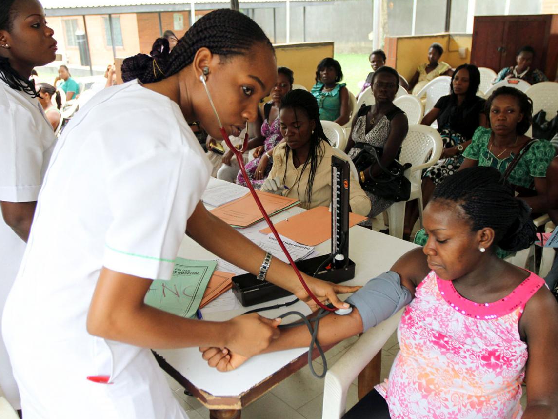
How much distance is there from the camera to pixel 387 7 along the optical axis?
9.19 metres

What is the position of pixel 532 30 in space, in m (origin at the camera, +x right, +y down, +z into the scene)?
(3.36, -2.37, 6.37)

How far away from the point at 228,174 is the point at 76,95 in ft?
13.8

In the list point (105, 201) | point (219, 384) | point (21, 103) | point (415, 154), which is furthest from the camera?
point (415, 154)

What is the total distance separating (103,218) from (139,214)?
98 millimetres

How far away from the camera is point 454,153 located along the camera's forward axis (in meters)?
3.54

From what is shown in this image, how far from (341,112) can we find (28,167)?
3.67m

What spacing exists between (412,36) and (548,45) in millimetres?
2209

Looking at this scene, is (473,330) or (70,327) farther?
(473,330)

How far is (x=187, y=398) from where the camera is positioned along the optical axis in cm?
199

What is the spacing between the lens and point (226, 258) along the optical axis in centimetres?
120

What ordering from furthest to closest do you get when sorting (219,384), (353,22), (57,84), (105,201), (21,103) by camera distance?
(353,22)
(57,84)
(21,103)
(219,384)
(105,201)

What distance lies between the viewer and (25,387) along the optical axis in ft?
2.87

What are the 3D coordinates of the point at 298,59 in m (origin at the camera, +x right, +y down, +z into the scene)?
(0.28, -2.11, 6.80)

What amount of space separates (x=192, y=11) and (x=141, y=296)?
7.11 m

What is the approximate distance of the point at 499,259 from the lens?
1.18 metres

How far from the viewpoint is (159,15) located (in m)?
8.18

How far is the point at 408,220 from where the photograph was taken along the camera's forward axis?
343 centimetres

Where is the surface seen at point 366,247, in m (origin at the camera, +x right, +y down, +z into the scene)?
(0.29, 0.13, 1.62)

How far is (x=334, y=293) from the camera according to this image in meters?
1.25

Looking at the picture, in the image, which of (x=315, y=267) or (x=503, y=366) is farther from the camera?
(x=315, y=267)

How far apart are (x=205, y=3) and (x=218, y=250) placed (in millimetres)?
7423

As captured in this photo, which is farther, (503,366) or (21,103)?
(21,103)
